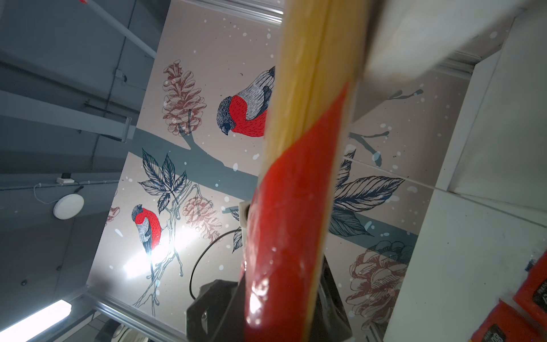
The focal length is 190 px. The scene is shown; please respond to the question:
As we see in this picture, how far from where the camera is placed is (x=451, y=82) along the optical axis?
0.55 metres

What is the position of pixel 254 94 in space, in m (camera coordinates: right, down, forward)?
(-0.058, -0.224, 0.628)

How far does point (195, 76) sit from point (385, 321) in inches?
36.74

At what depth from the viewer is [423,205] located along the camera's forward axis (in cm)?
55.0

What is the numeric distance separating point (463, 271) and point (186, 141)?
2.504 ft

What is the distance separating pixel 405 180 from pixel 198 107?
26.96 inches

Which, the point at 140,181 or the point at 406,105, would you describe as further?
the point at 140,181

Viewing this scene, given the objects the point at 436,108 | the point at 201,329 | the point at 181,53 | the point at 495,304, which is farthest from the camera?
the point at 181,53

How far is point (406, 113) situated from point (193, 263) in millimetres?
803

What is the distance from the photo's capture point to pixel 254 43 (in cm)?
62.8

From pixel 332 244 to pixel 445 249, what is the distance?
26.4 cm

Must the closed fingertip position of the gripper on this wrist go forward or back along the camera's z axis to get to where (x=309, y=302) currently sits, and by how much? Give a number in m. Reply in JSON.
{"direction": "back", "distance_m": 0.031}

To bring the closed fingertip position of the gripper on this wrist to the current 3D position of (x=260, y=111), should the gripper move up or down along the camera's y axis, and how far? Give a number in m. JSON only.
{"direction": "up", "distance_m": 0.222}

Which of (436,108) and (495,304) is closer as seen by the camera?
(495,304)

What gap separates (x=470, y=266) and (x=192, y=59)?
87.0cm

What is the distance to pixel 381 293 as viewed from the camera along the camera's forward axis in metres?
0.56

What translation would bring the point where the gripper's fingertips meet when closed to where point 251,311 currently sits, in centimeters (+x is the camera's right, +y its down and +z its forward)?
(-0.6, -0.5, -3.0)

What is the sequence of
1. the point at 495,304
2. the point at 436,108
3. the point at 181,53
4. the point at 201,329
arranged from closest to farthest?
the point at 201,329
the point at 495,304
the point at 436,108
the point at 181,53

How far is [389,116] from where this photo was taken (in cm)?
57.0

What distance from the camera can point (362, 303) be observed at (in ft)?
1.87

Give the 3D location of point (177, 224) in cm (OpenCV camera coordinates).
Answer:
(-32.4, 18.0, 65.8)

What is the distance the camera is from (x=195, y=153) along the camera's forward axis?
656 millimetres

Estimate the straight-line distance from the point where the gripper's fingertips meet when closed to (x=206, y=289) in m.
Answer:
0.09

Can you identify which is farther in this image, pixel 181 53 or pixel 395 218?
pixel 181 53

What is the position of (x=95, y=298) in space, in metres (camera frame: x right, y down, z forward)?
(-0.613, 0.423, 0.663)

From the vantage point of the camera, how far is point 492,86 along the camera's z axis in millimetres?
219

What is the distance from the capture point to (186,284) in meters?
0.65
